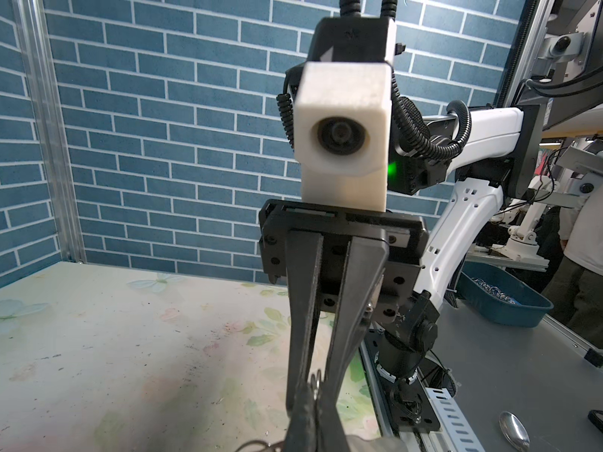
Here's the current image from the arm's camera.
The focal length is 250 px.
Q: My fingers vs the spoon: how far apart, left to right in m?
A: Right: 0.281m
Q: Measured only along the gripper's pointing direction, how far away from the fingertips is the spoon in m?
A: 0.146m
Q: Homework: in the wrist camera image, how far above or below the gripper axis is the spoon in m?
A: Down: 0.293m
